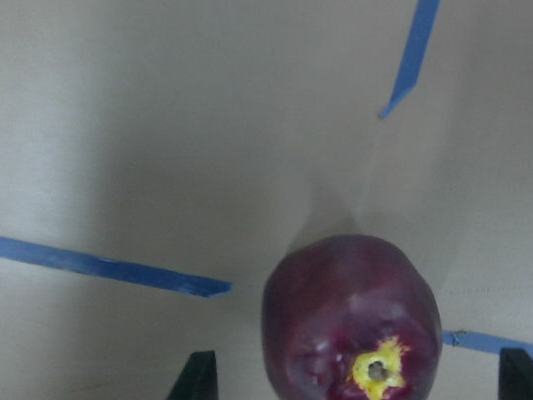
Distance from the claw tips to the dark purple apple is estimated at 1.0 cm.
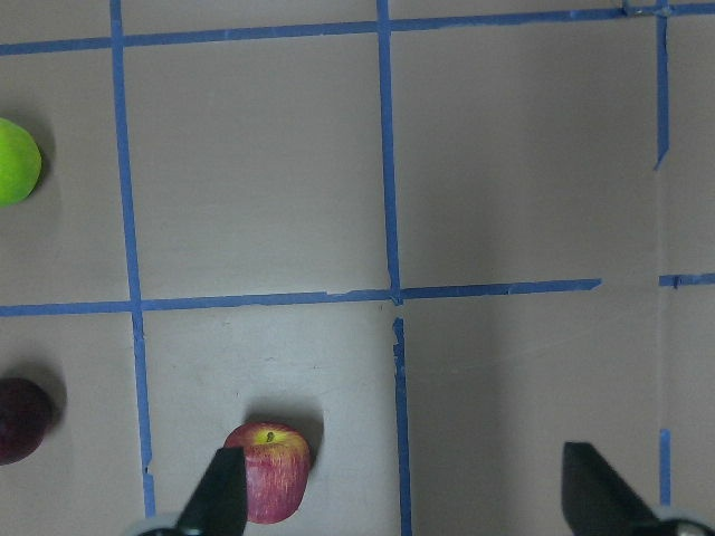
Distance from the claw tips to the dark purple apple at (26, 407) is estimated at 41.8 cm.
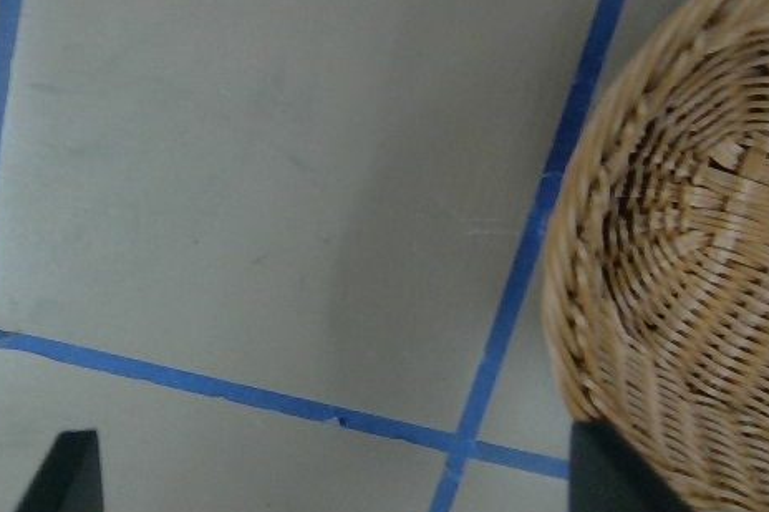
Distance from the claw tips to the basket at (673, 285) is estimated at 23.1 cm.
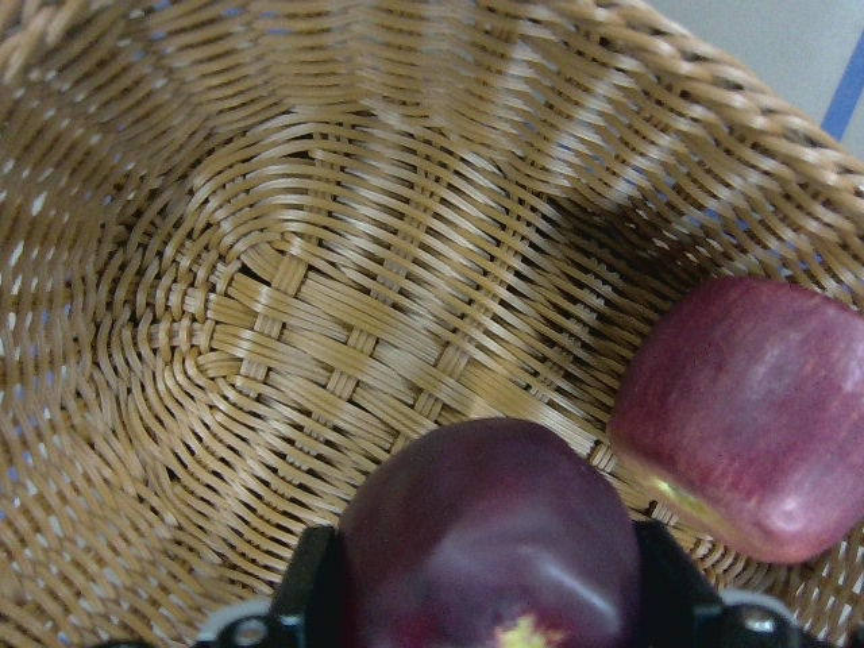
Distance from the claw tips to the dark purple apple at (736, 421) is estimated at 7.7 cm.
